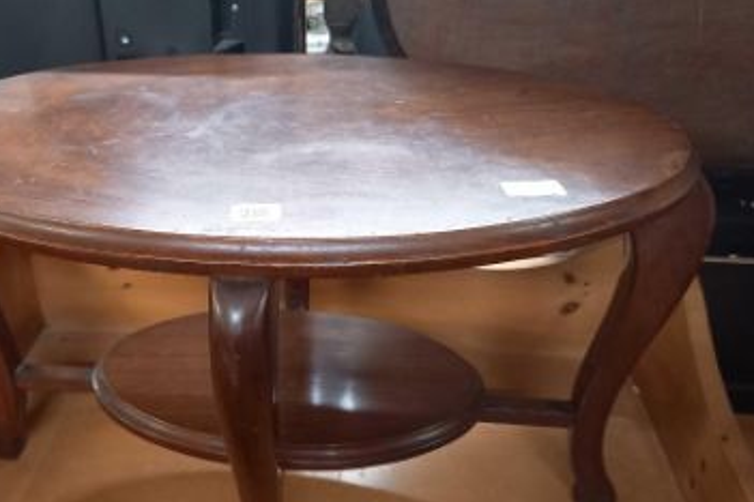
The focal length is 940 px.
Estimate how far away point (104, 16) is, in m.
1.269
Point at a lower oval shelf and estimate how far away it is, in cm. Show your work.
Pixel: (312, 393)
Endpoints: (93, 380), (480, 397)
Size in pixels = √((480 − 93)² + (397 − 380)²) = 387 px
Actual size ≈ 49.5 cm
Distance from the camera = focal length × actual size ÷ size in pixels = 940 × 49.5 ÷ 387 = 120.2 cm
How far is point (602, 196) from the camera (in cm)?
86.4
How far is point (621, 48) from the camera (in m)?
1.405
